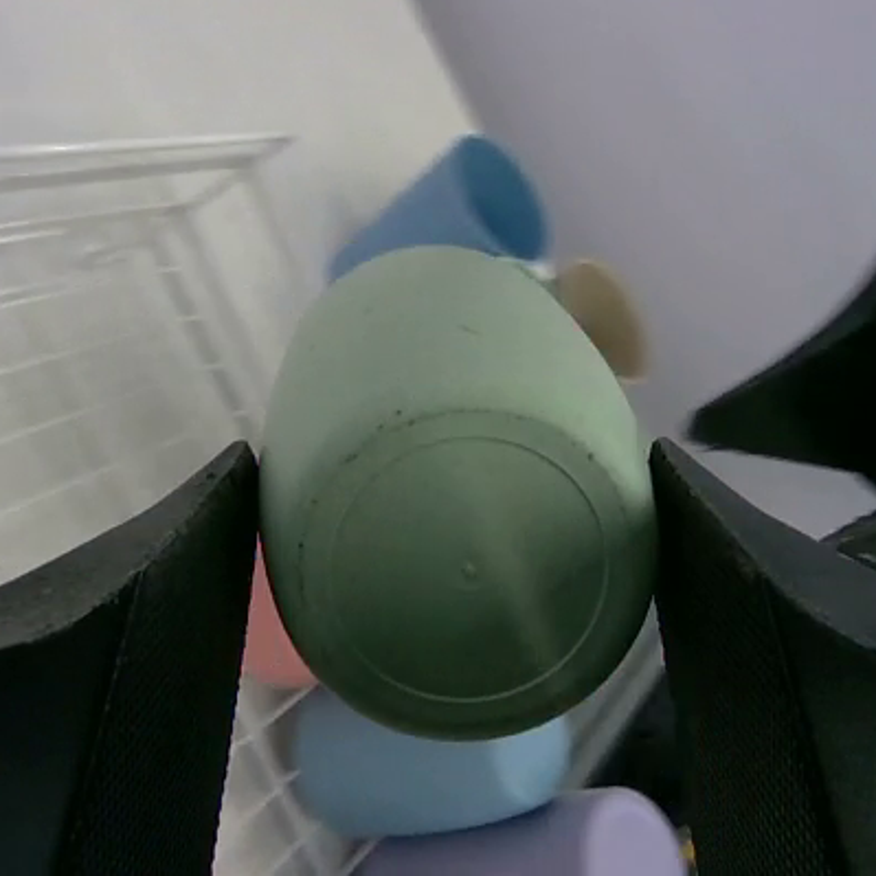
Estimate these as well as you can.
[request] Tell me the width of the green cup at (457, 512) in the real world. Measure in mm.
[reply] 52 millimeters.
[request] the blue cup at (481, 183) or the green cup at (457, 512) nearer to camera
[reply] The green cup.
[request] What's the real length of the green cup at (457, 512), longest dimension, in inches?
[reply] 3.1 inches.
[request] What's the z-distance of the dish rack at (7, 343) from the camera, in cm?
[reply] 38.8 centimeters.
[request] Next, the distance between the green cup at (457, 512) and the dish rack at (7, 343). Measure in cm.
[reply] 34.6 centimeters.
